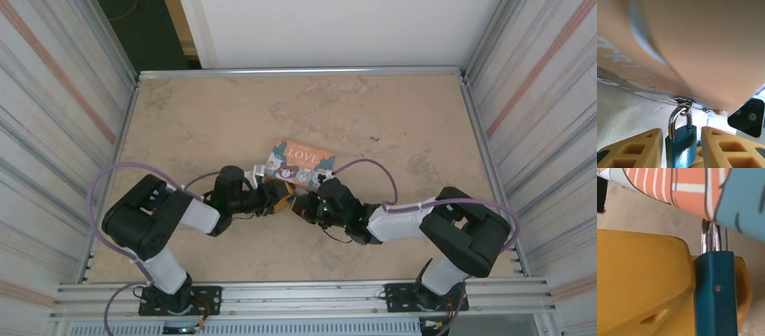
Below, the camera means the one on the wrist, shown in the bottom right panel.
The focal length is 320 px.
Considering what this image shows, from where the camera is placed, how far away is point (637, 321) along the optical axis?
78mm

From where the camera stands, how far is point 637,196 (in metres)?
0.289

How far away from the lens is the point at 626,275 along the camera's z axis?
3.09 inches

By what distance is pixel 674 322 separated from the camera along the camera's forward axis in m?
0.118

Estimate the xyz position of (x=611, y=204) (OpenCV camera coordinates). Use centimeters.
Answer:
(-7.3, -5.1, 35.6)

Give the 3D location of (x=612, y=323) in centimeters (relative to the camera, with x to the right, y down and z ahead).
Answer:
(-1.5, 1.6, 7.4)

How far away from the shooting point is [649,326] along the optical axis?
0.272 ft

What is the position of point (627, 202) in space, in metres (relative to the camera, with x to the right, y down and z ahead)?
(-0.049, -0.046, 0.312)

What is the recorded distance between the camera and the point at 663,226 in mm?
246

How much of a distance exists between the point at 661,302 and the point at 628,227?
243 mm

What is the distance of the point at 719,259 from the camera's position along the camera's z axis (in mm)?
85

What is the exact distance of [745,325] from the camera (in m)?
0.162

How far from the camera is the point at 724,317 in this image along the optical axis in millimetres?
82
